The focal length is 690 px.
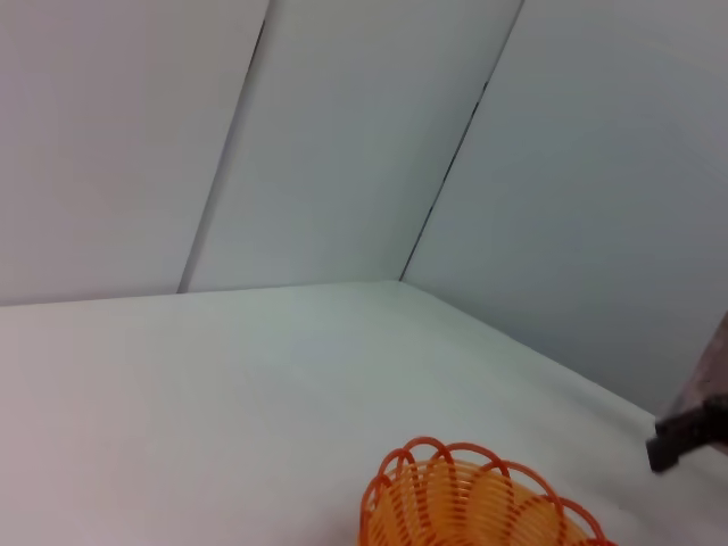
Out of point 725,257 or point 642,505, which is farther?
point 725,257

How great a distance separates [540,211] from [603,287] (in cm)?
11.6

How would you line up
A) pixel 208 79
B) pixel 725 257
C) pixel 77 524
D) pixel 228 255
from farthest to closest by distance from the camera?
pixel 725 257
pixel 228 255
pixel 208 79
pixel 77 524

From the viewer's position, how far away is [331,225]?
701 millimetres

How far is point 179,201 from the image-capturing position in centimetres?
50.7

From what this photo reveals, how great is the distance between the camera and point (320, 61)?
57.0cm

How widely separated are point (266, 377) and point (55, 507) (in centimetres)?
19.9

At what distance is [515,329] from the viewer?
864 mm

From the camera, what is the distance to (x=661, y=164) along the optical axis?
78.2 centimetres

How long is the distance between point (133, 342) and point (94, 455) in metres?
0.129

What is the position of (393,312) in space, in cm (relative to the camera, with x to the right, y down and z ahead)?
(3.9, 3.9, 74.2)

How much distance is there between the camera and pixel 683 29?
76.8cm

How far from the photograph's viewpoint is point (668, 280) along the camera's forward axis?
78.8 centimetres

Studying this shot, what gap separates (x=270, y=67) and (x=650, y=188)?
48.0cm

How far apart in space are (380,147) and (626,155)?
0.972 feet

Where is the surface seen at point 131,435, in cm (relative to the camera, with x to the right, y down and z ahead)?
(-11.4, 8.0, 35.3)

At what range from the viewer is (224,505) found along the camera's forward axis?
1.077 ft

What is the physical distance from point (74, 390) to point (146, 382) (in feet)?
0.145

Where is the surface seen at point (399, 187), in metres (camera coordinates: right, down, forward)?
(0.049, -0.101, 0.787)

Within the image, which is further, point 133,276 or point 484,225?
point 484,225

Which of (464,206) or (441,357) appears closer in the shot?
(441,357)

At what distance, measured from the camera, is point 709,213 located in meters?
0.764

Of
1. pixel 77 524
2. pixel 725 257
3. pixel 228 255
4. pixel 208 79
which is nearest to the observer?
pixel 77 524
